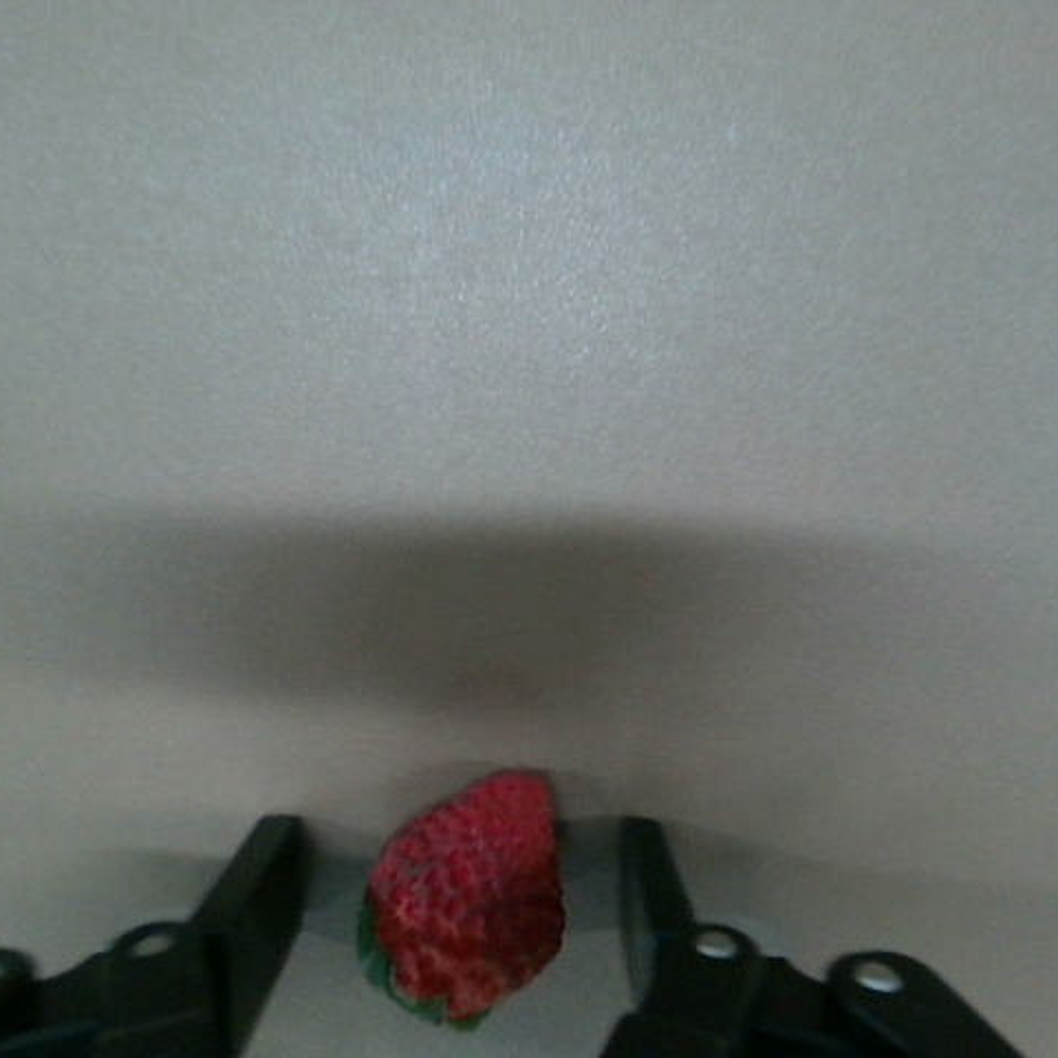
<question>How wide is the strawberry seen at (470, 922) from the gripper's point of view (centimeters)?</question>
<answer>roughly 3.8 cm</answer>
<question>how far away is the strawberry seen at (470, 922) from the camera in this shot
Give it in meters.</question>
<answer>0.129 m or so.</answer>
